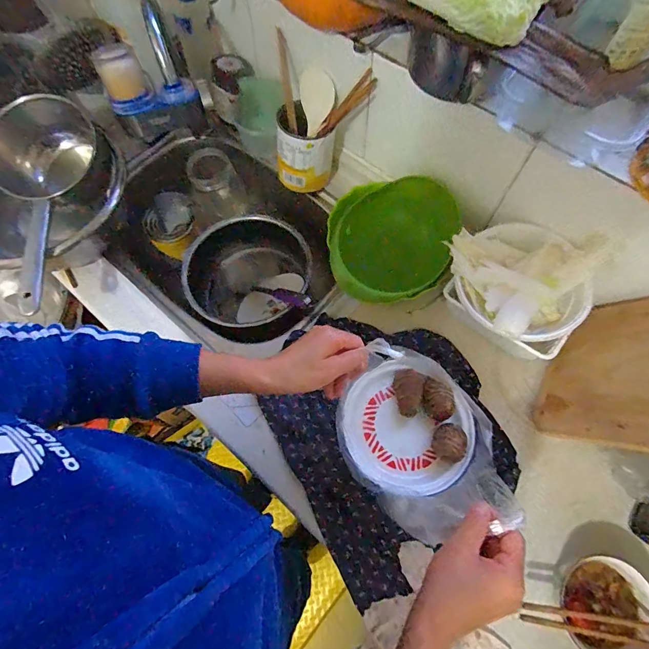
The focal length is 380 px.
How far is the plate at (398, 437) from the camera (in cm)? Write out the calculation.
Edge pixels: (405, 355), (405, 496)
Actual size: about 17.4 cm
Size in pixels = 496 - 355 = 141 px
Distance from the camera = focal length * actual size / size in pixels = 380 * 17.4 / 141 = 46.9 cm
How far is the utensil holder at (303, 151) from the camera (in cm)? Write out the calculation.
Edge pixels: (299, 100), (299, 193)
Actual size: about 16.2 cm
Size in pixels = 193 - 100 = 93 px
Distance from the camera = focal length * actual size / size in pixels = 380 * 16.2 / 93 = 66.2 cm
